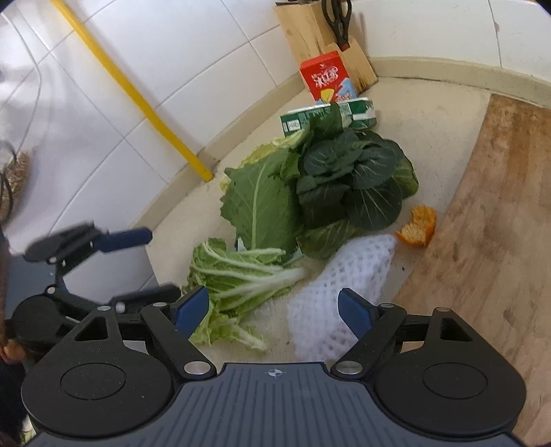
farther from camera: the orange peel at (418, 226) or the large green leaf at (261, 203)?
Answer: The large green leaf
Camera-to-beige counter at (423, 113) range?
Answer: Around 29.9 cm
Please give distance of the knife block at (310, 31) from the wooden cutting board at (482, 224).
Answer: Around 39.7 cm
